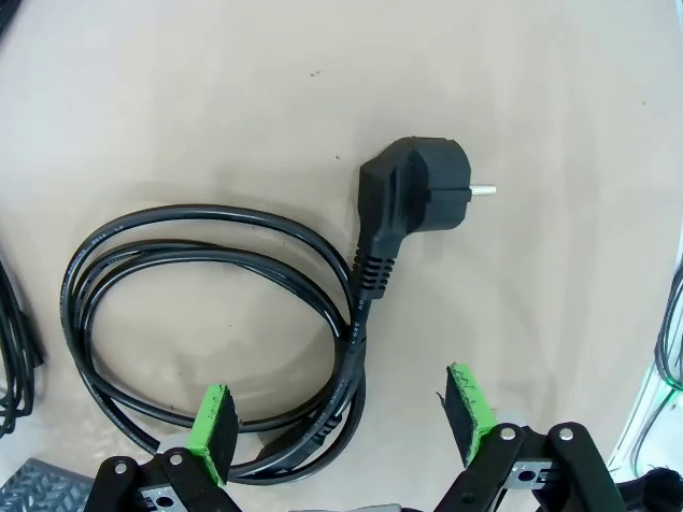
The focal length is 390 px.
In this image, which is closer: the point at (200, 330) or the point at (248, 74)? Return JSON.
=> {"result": "point at (248, 74)"}
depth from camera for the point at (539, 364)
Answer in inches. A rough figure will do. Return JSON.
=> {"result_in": 8}
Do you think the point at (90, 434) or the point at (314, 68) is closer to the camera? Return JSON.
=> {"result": "point at (314, 68)"}
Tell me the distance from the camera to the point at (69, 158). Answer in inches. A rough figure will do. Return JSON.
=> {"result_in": 6}
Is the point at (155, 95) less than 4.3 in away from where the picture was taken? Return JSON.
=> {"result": false}
